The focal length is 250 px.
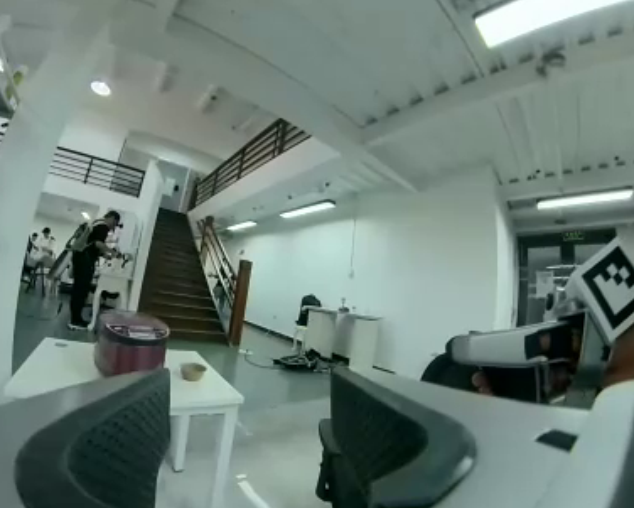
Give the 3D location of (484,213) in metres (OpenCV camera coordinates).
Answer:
(1.914, -0.439, 2.753)

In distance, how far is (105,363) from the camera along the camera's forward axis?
591mm

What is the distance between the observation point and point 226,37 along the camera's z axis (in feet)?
4.647

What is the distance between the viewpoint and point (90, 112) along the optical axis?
4.684 metres

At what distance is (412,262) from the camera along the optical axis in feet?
10.714

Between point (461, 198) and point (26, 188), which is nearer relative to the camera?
point (26, 188)

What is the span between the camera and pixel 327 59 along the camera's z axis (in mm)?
1674

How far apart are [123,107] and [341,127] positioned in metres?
7.116

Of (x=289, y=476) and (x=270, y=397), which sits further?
(x=270, y=397)

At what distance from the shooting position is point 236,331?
350.8 centimetres

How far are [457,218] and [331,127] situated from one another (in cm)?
185.3

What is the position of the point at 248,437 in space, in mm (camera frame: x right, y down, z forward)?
(-450, 1410, 1643)

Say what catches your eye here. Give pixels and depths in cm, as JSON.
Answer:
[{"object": "rice cooker", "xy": [132, 345], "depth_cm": 61.7}]

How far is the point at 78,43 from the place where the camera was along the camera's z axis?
74.1 cm

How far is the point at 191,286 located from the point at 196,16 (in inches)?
154.57

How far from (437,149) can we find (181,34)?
8.761 feet

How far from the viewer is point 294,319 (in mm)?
4485

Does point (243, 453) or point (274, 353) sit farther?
point (274, 353)
